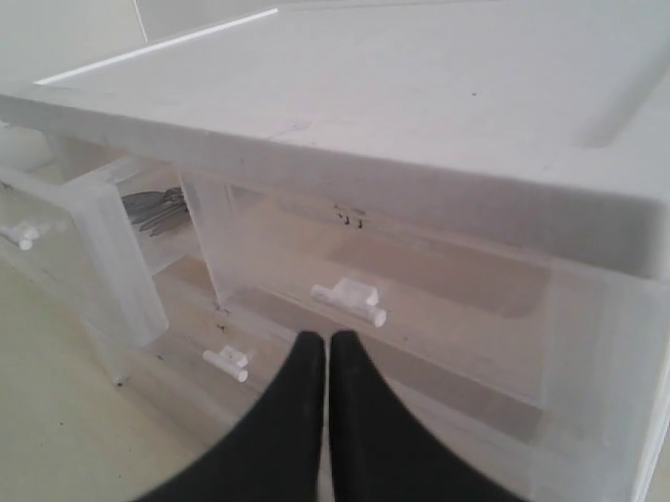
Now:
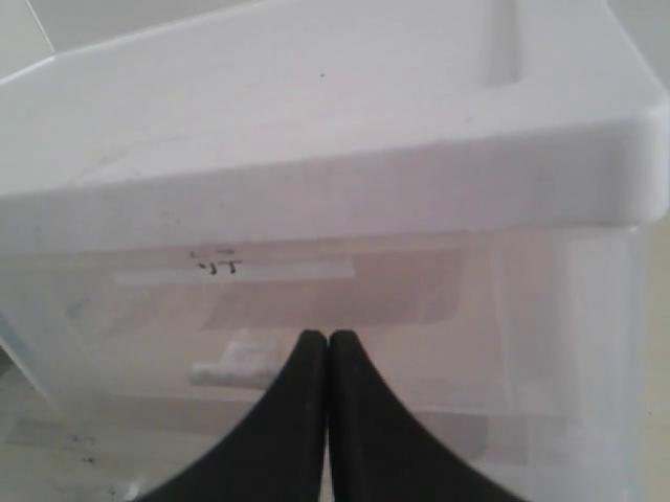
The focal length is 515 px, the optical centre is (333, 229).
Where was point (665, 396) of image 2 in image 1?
out of view
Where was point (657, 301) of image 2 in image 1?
out of view
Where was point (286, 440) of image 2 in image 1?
on the gripper
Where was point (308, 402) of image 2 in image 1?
on the gripper
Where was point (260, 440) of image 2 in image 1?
on the gripper
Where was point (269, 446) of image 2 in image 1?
on the gripper
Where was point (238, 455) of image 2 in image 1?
on the gripper
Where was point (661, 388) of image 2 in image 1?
out of view
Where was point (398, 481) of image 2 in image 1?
on the gripper
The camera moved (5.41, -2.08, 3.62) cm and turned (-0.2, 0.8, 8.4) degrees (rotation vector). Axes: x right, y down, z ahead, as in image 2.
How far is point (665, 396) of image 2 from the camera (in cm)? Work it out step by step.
In image 1: out of view, so can't triangulate
Depth ≈ 27.1 cm
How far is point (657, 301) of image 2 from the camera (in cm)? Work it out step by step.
In image 1: out of view, so can't triangulate
Depth ≈ 32.5 cm
